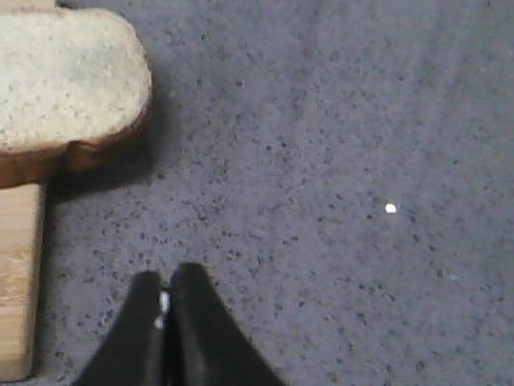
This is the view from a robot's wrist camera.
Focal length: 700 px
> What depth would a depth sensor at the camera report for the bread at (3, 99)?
11.7 inches
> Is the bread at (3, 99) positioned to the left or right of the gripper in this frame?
left
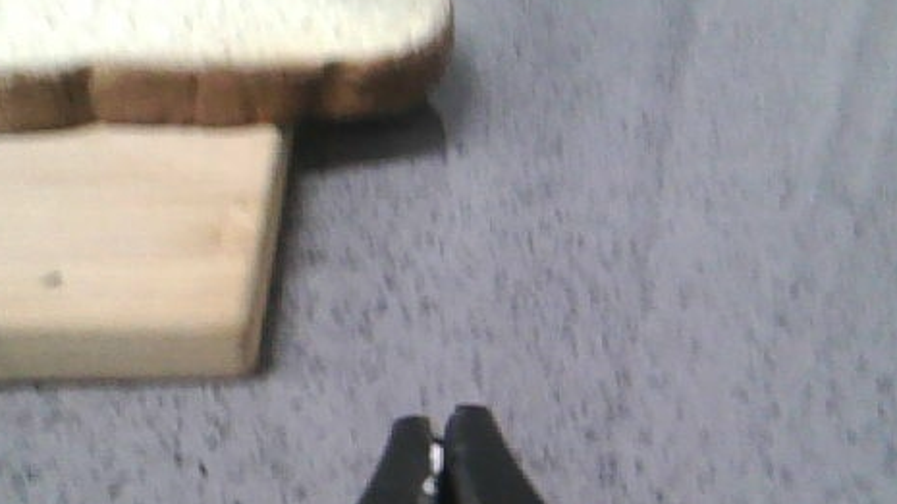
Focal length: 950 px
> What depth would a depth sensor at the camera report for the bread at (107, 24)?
10.3 inches
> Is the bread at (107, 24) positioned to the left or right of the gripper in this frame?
left
